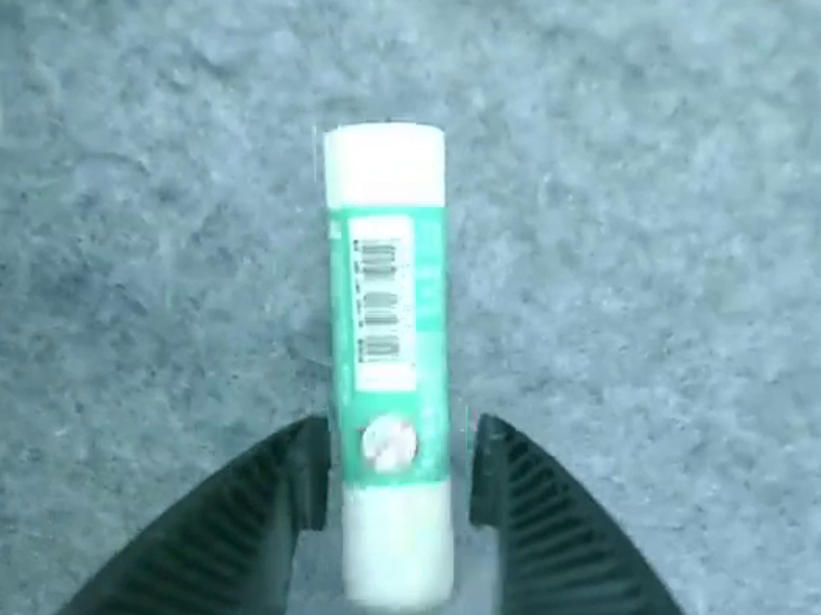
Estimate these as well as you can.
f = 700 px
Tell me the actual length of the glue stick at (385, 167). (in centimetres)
about 8.1 centimetres

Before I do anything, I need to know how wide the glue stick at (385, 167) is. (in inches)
about 0.7 inches

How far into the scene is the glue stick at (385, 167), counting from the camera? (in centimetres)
about 11.2 centimetres

